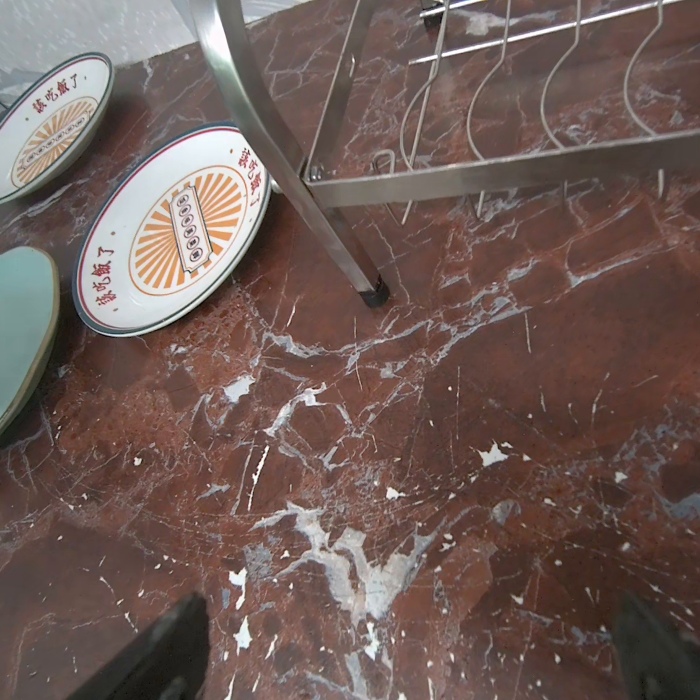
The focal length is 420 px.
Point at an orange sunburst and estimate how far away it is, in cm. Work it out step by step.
Pixel: (155, 261)
Endpoints: (142, 292), (232, 168)
Size in pixels = √((232 − 142)² + (292 − 168)²) = 153 px
Physical size ≈ 11.2 cm
Depth = focal length × physical size ÷ size in pixels = 420 × 11.2 ÷ 153 = 30.7 cm
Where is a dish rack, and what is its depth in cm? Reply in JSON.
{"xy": [679, 153], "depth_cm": 12.5}
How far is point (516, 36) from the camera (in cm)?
28.5
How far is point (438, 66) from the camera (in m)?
0.299
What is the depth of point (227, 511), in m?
0.227
